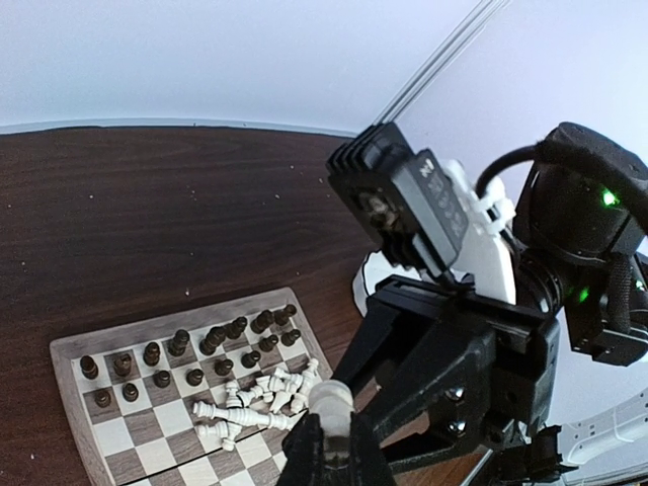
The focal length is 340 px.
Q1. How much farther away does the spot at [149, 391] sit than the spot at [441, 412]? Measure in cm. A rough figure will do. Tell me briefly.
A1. About 14 cm further away.

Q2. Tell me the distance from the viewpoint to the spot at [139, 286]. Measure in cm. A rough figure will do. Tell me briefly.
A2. It's about 34 cm away.

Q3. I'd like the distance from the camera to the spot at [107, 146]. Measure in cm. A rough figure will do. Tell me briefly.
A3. Looks like 40 cm.

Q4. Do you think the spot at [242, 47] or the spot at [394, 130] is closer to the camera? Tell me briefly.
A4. The spot at [394, 130] is the nearer one.

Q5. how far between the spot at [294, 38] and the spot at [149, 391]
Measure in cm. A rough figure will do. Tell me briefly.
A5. It's about 54 cm.

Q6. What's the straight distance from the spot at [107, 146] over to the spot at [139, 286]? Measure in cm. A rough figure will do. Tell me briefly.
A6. That's roughly 22 cm.

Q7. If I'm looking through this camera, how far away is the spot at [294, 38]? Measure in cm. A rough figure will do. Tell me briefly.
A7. Looks like 49 cm.

